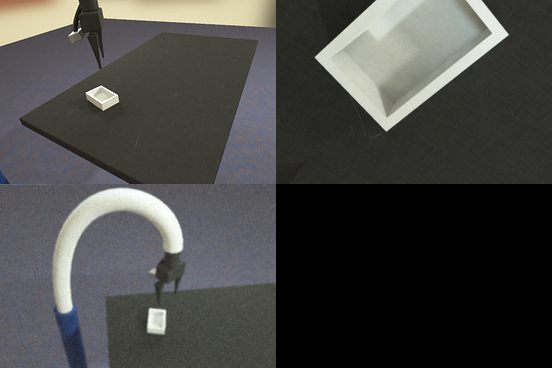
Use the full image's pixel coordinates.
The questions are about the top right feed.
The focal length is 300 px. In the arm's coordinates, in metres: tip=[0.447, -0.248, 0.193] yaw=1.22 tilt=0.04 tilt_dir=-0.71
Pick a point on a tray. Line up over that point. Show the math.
Tray: at (412, 40)
Where the gripper would land: (452, 74)
Error right in the picture ≈ -0.028 m
Error up in the picture ≈ 0.018 m
Picture right, in the arm's axes = (cos(yaw), sin(yaw)) = (cos(1.22), sin(1.22)) = (0.344, 0.939)
Picture up, in the arm's axes = (-sin(yaw), cos(yaw)) = (-0.939, 0.344)
Move = error right × picture right + error up × picture up = -0.028 × (0.344, 0.939) + 0.018 × (-0.939, 0.344) = (-0.027, -0.020) m
Goal = tip + move = (0.447, -0.248) + (-0.027, -0.020) = (0.420, -0.268) m
Length of the move = √((-0.027)² + (-0.020)²) = 0.034 m
Lined up before the move (within 0.02 m)? 0.034 ≥ 0.02, so no
